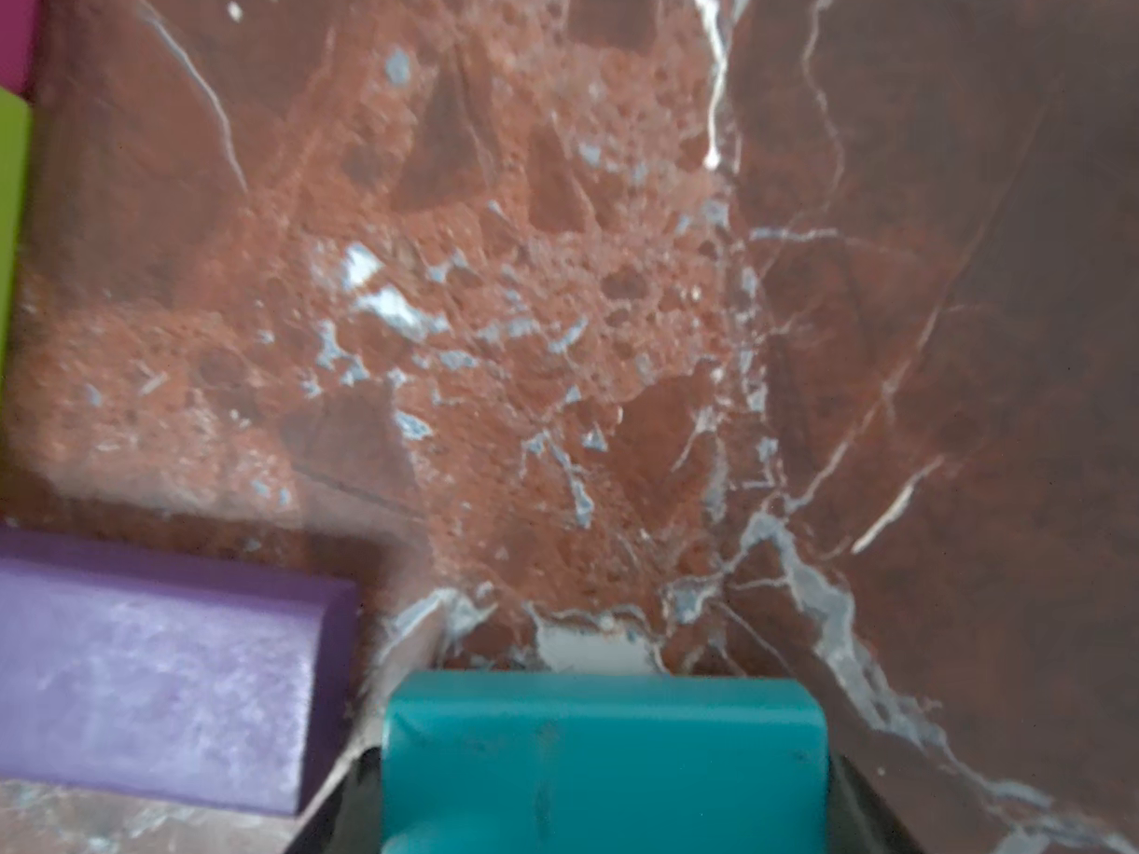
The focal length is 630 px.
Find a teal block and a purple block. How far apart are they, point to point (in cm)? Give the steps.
Teal block: pixel (590, 806), depth: about 8.5 cm
Purple block: pixel (86, 663), depth: about 8.7 cm
Offset across the image: about 7.2 cm
Depth offset = 8.7 - 8.5 = 0.2 cm
Total distance = sqrt(offset across the image^2 + depth offset^2) = sqrt(7.2^2 + 0.2^2) = 7.2 cm
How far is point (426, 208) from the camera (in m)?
0.101
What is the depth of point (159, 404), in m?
0.101
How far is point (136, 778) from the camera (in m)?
0.088
